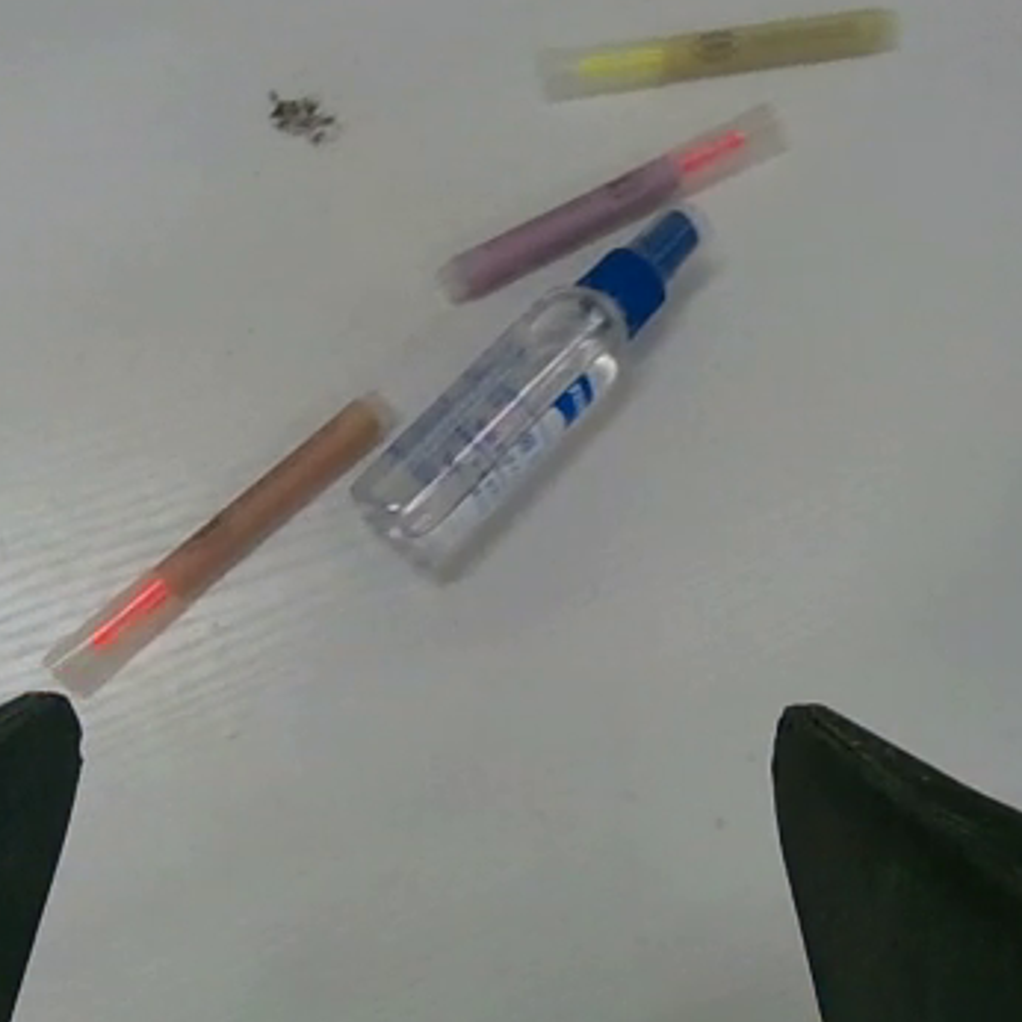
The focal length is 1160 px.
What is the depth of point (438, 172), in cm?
35.4
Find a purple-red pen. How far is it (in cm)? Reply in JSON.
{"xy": [606, 199], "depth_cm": 34.7}
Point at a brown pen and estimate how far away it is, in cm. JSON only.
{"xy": [217, 539], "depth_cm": 32.0}
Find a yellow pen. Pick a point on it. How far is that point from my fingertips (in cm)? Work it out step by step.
Where the fingertips would meet: at (417, 723), depth ~ 14.9 cm
Yellow pen: at (719, 51), depth ~ 36.1 cm
Forward = object depth - fingertip depth = 36.1 - 14.9 = 21.2 cm
Right of the fingertips ~ 8.7 cm
Down from the fingertips ~ -18.7 cm
Straight-line distance = sqrt(forward**2 + right**2 + down**2) = sqrt(21.2**2 + 8.7**2 + (-18.7)**2) = 29.6 cm
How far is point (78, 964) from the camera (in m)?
0.30
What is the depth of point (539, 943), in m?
0.31
